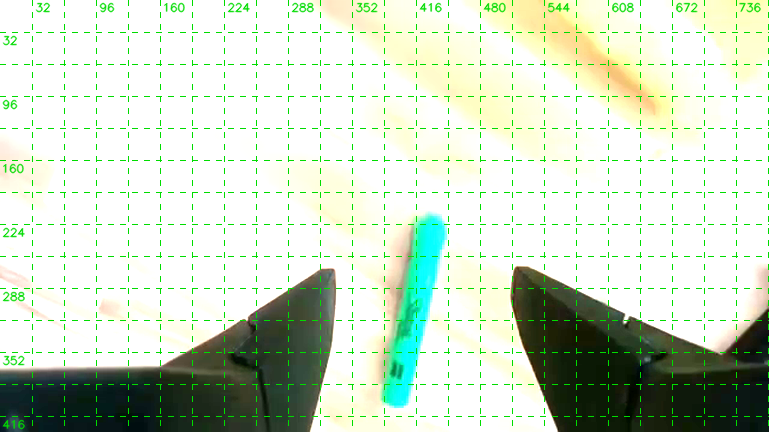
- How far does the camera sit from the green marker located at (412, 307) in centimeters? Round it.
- 23 cm
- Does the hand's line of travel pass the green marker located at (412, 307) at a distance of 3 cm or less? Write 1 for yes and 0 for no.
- 0
